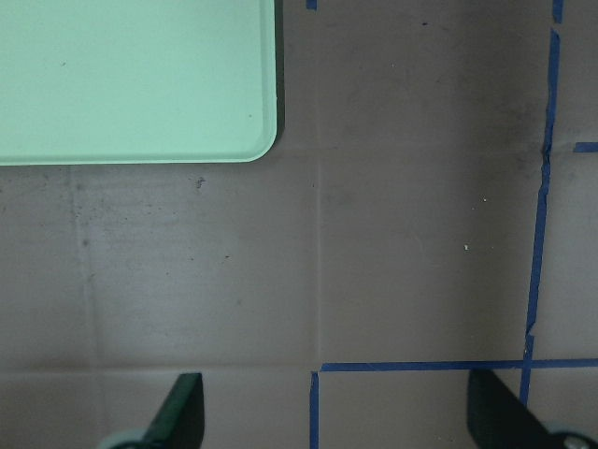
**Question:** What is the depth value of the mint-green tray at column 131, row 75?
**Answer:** 42.1 cm or so.

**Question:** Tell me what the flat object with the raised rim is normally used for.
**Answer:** It looks like a tray, which is normally used for holding or carrying items.

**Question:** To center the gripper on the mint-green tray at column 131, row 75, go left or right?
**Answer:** Left, as far as I can tell.

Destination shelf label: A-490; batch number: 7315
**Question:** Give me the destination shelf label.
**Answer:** The destination shelf label is A-490.

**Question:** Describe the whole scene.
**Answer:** A pale mint-green tray with a rounded corner sits at the upper left on a scuffed grey-brown surface. Strips of blue tape mark lines on the right and lower parts of the surface. Two dark gripper fingers reach in from the bottom edge.

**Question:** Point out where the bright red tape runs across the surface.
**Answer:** The tape on the surface is blue, not red; it runs along the right side and across the lower right, with short pieces elsewhere.

